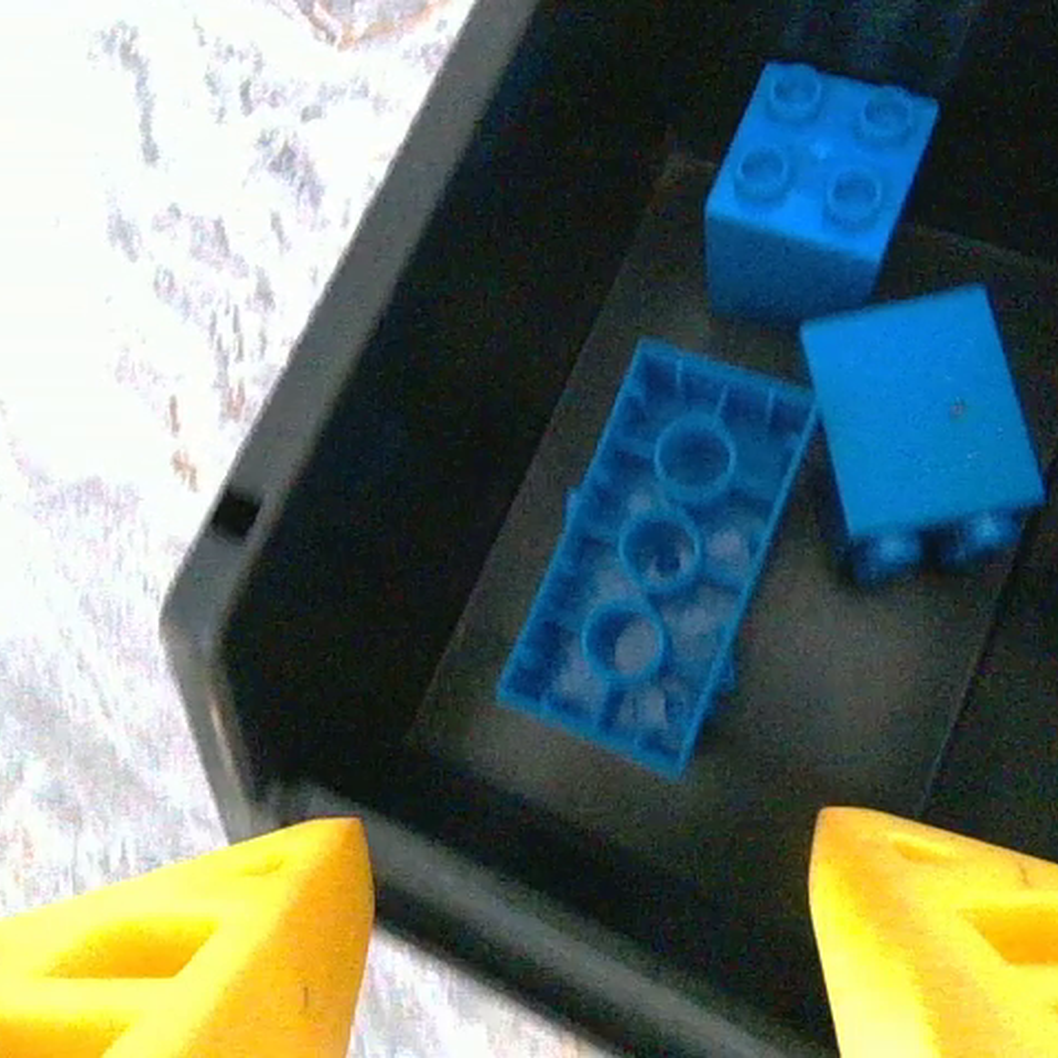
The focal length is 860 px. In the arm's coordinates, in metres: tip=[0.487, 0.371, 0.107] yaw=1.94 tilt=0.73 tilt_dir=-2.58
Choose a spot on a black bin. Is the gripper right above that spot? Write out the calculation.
Black bin: at (283, 662)
Going straight down, the gripper lands at: (661, 817)
Offset right in the image ~ -0.048 m
Offset up in the image ~ 0.025 m
Image right, in the arm's axes = (cos(yaw), sin(yaw)) = (cos(1.94), sin(1.94)) = (-0.361, 0.933)
Image up, in the arm's axes = (-sin(yaw), cos(yaw)) = (-0.933, -0.361)
Move = offset right * image right + offset up * image up = -0.048 * (-0.361, 0.933) + 0.025 * (-0.933, -0.361) = (-0.006, -0.054) m
Target = tip + move = (0.487, 0.371) + (-0.006, -0.054) = (0.481, 0.317) m
Distance to move = sqrt((-0.006)**2 + (-0.054)**2) = 0.054 m
Lined up (within 0.02 m)? 0.054 >= 0.02, so no
